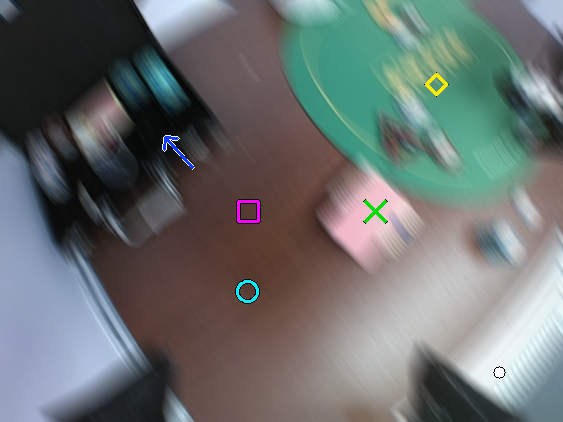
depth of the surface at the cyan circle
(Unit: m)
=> 0.350 m
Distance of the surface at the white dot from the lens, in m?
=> 0.315 m
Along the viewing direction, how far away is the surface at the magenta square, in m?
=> 0.368 m
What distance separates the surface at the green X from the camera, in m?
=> 0.328 m
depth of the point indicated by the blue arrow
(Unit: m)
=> 0.374 m
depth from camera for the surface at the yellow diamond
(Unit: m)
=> 0.399 m
